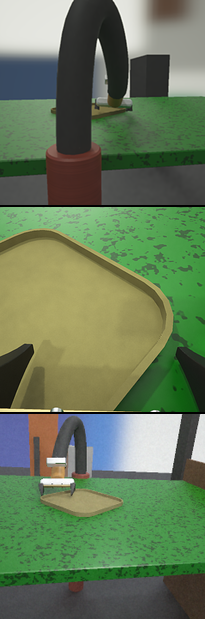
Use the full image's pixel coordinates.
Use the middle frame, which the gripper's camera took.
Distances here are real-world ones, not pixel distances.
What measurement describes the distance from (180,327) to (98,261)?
103 millimetres

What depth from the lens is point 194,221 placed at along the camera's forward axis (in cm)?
21.0

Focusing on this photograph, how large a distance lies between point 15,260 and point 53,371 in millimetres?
146

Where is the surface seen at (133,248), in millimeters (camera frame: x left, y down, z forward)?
(-38, -75, 182)

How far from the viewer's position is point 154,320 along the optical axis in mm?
119

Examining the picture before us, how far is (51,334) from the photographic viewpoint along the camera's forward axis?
0.117m

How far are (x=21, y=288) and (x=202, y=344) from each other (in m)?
0.166

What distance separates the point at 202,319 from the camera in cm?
12.0

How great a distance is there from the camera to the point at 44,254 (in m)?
0.181

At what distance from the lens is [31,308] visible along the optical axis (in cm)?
13.3

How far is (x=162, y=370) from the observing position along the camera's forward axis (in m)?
0.100

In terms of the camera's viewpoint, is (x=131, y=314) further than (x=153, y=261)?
No

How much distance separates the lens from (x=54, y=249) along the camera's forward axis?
7.31 inches

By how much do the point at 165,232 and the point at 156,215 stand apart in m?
0.052

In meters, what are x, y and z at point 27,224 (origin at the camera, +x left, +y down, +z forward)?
(0.121, -0.137, 0.236)

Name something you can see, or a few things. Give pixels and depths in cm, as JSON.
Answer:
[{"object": "tray", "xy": [62, 319], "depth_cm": 12.4}]
